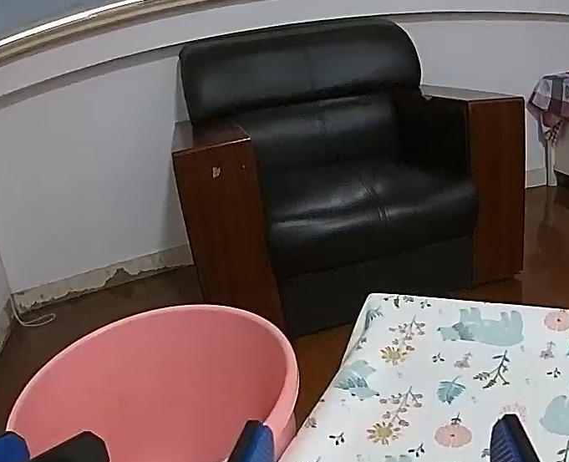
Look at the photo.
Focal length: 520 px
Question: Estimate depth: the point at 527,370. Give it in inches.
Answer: It's about 13.1 inches away.

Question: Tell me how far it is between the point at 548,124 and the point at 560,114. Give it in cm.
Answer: Around 10.9 centimetres.

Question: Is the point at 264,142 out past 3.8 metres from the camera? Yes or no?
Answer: No.

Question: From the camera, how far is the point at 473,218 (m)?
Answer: 1.285 metres or so.

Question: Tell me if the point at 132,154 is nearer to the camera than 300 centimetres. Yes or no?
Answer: Yes.

